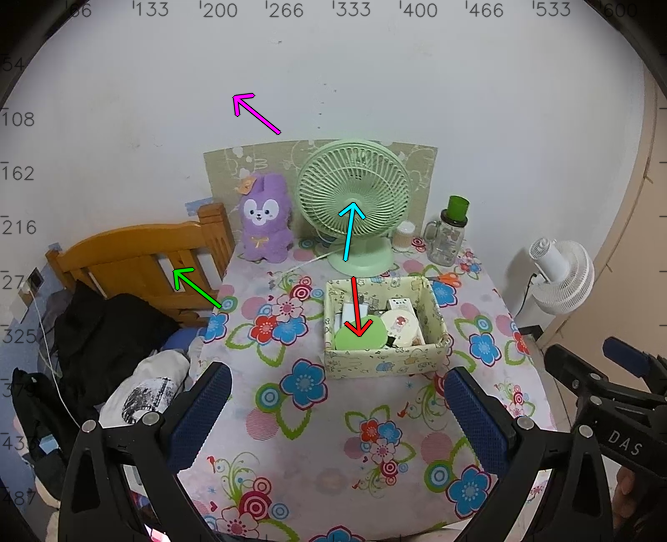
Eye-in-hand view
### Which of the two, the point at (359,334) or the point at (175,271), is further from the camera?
the point at (175,271)

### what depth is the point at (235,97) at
43.3 centimeters

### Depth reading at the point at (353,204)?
43.6 centimeters

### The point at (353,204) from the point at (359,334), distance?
22.7 centimeters

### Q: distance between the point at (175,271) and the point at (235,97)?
57.5 centimeters

